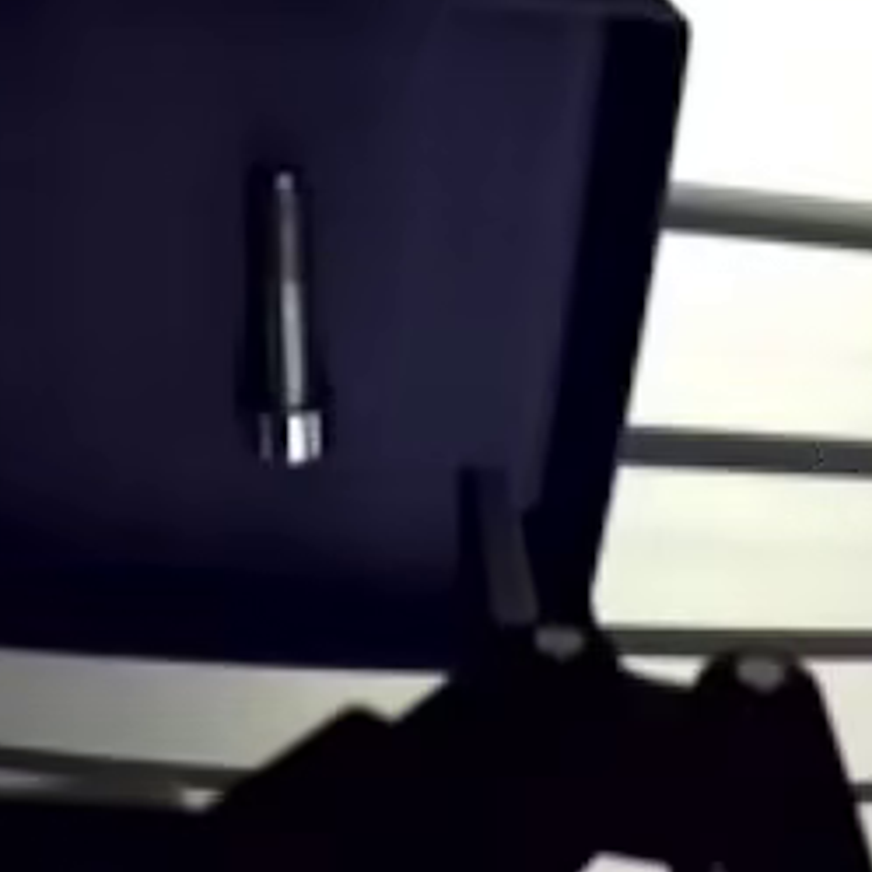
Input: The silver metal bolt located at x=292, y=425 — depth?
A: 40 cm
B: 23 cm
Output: B: 23 cm
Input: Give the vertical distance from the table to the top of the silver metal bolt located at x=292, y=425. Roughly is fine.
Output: 2 cm
